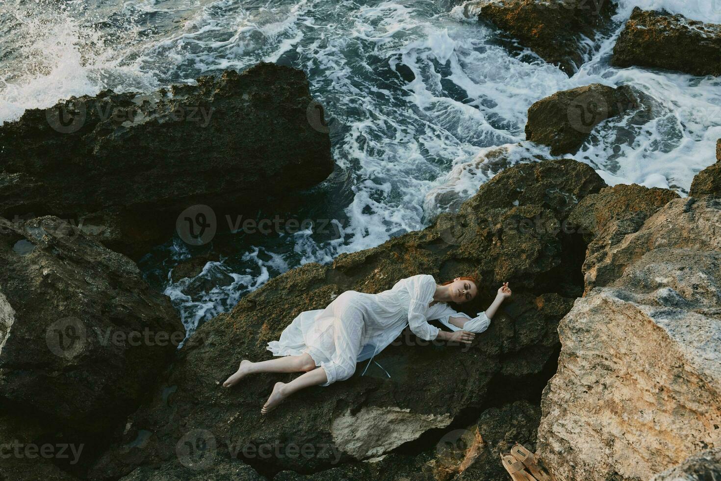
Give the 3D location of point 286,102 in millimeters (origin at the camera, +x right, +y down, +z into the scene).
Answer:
(-995, -1842, 8062)

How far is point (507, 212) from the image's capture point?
667 cm

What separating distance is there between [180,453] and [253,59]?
9.05 metres

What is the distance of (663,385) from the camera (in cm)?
371

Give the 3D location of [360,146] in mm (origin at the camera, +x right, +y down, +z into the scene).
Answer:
(-4, -1592, 10148)

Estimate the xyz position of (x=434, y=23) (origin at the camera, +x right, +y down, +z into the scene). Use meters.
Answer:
(1.64, -4.80, 13.34)

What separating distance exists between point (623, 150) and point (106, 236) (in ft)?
25.9

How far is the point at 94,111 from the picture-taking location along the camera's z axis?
7707 mm

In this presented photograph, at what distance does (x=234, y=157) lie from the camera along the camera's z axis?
311 inches

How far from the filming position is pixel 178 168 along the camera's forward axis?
7.84 metres

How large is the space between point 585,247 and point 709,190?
1346mm

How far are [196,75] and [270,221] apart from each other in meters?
4.66

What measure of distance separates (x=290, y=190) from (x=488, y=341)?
4240 mm

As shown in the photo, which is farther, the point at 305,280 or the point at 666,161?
the point at 666,161

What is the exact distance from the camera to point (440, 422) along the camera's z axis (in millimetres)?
5395

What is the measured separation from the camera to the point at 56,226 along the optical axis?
607 centimetres

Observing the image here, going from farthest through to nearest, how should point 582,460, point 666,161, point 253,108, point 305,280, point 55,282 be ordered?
point 666,161 > point 253,108 > point 305,280 > point 55,282 > point 582,460

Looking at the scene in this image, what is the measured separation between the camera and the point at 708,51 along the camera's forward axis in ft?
35.9

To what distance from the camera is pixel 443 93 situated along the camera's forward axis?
454 inches

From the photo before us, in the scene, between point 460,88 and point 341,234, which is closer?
point 341,234

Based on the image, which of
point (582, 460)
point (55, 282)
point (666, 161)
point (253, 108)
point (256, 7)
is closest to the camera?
point (582, 460)

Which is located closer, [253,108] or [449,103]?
[253,108]

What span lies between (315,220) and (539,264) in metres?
3.70
